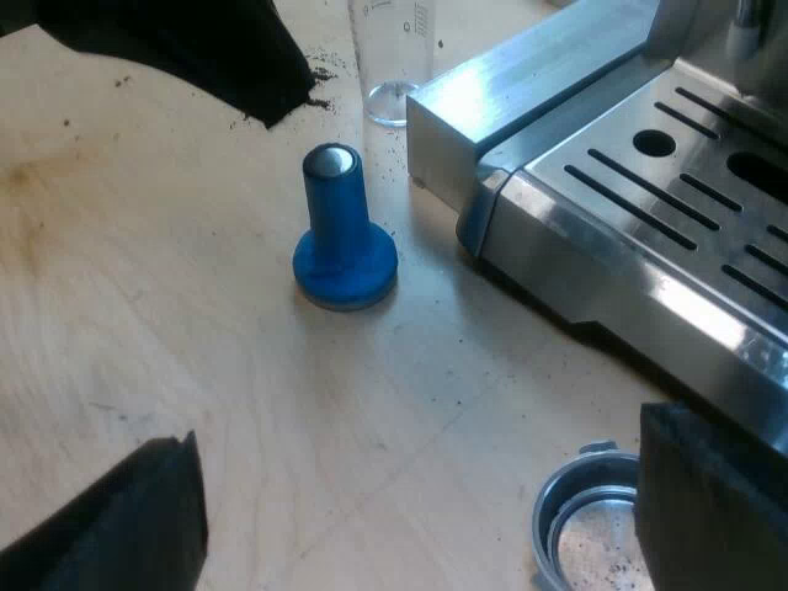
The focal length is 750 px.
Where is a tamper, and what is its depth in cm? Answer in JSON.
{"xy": [342, 240], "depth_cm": 33.9}
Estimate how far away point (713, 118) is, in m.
0.350
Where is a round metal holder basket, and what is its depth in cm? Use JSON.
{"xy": [587, 523], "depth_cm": 29.0}
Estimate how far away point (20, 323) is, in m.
0.358
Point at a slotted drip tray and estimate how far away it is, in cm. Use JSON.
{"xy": [690, 184], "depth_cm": 32.6}
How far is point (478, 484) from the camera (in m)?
0.302
